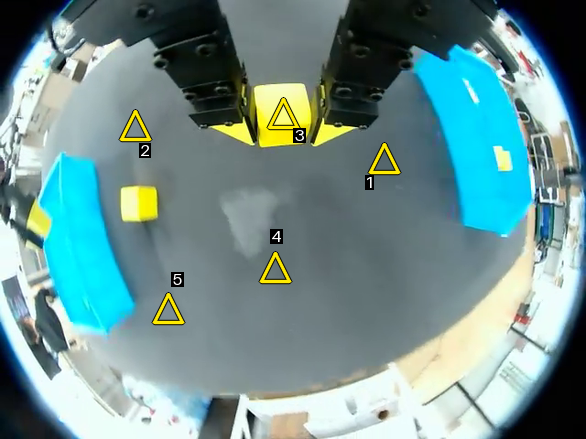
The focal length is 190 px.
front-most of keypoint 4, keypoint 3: keypoint 3
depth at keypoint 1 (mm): 167
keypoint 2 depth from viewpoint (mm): 173
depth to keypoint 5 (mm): 187
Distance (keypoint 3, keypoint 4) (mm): 134
